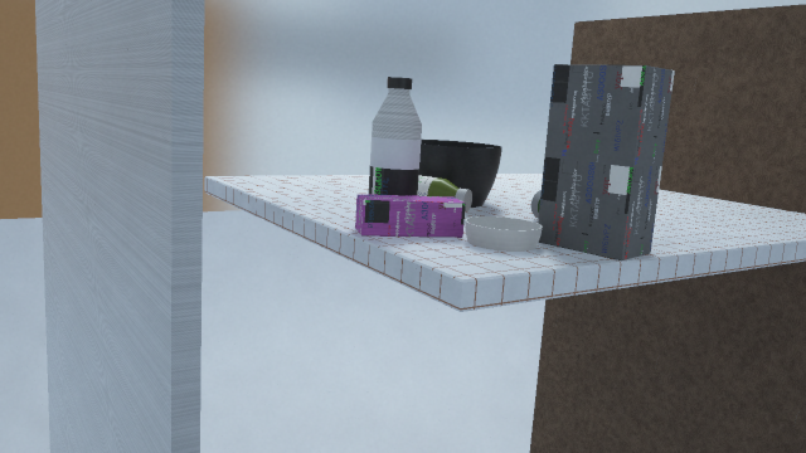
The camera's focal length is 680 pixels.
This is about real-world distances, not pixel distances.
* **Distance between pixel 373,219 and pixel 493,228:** 147 mm
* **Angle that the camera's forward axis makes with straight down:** 80 deg
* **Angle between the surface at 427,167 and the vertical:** 10 deg
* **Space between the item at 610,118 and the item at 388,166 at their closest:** 151 mm
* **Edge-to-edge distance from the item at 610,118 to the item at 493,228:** 7 mm
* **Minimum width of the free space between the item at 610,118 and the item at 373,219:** 86 mm
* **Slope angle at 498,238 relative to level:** 80 deg
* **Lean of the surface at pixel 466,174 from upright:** 11 deg
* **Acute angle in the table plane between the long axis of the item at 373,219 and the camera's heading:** 76 deg
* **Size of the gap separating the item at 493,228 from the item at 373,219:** 5 mm
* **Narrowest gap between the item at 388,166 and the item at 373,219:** 8 mm
